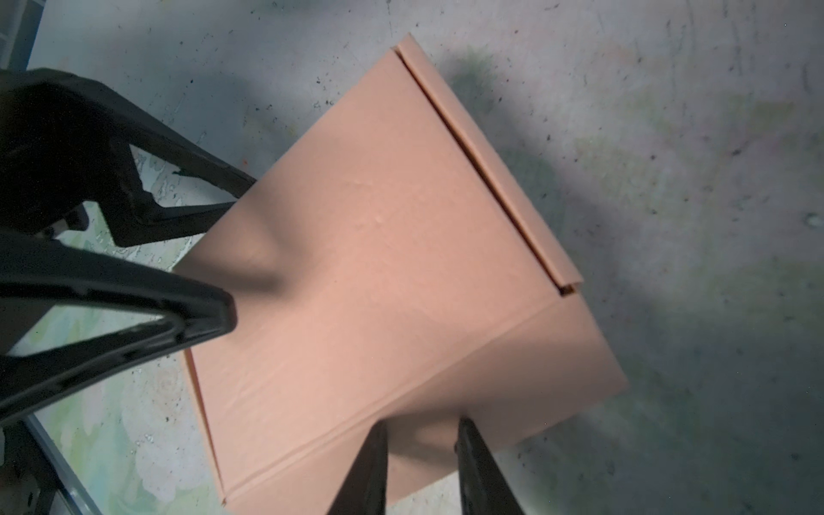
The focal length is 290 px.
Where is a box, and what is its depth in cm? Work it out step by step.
Location: (390, 262)
Edge pixels: (284, 154), (444, 475)
Size in the image = sqrt((444 - 284)^2 + (475 - 154)^2) = 359 px
True size: about 13.0 cm
Distance from the camera = focal length * true size / size in the image = 290 * 13.0 / 359 = 10.5 cm
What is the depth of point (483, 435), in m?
0.098
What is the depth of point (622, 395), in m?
0.105
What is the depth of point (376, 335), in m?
0.094
